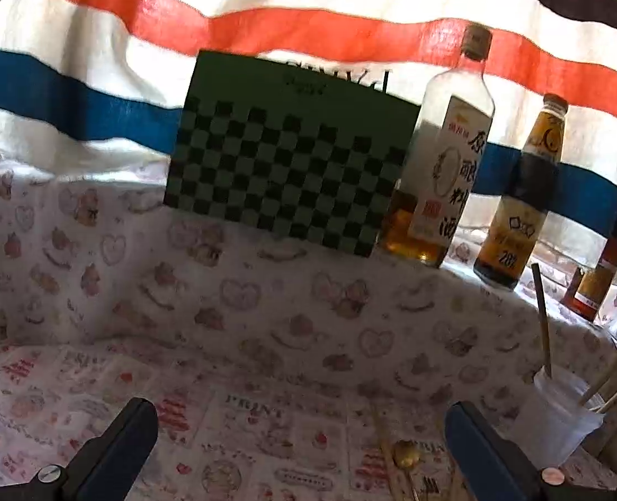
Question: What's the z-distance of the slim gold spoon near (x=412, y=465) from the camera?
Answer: Approximately 23.7cm.

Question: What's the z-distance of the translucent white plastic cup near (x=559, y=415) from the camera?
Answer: Approximately 22.4cm.

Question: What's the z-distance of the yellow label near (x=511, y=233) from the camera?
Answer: Approximately 33.0cm.

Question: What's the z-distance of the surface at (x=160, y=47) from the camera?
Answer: Approximately 27.8cm.

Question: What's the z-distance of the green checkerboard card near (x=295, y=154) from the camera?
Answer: Approximately 24.6cm.

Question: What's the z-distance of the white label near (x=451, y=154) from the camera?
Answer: Approximately 28.0cm.

